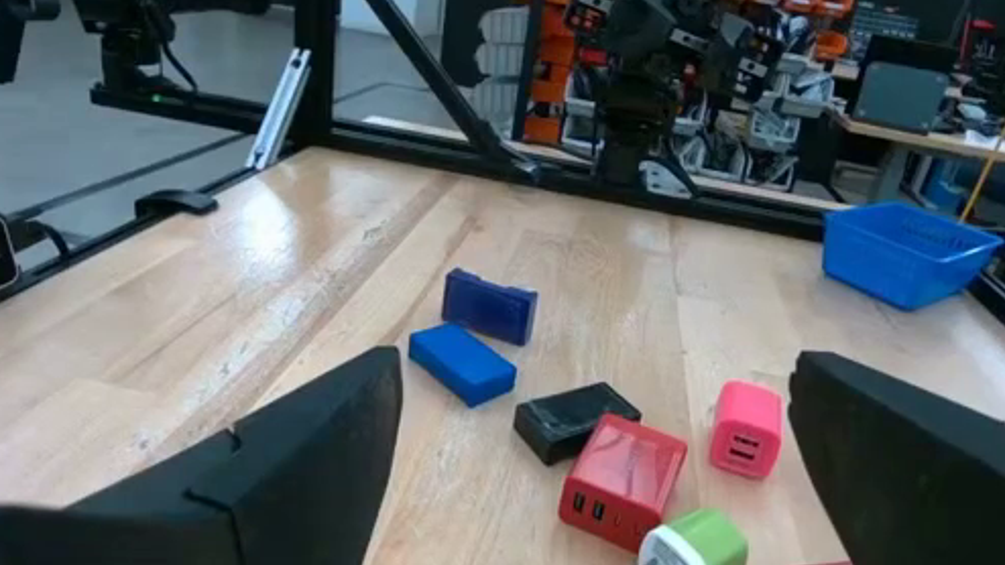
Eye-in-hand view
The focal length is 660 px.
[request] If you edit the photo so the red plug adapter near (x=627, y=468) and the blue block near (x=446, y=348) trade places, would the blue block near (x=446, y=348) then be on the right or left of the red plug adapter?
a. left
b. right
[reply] b. right
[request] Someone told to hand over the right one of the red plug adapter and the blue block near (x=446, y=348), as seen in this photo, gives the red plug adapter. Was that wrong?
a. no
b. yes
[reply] a. no
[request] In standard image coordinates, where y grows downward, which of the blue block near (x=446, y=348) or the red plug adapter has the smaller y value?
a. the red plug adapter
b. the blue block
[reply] b. the blue block
